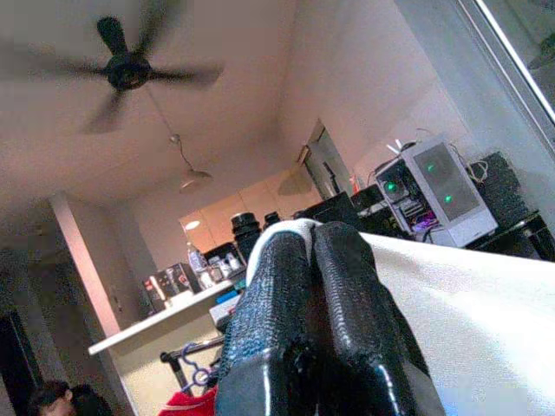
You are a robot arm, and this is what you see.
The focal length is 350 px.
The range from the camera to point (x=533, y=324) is 9.4 centimetres.
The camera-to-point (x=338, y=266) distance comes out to 7.4 centimetres.
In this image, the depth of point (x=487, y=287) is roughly 9.8 centimetres.
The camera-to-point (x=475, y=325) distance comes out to 9.7 centimetres.
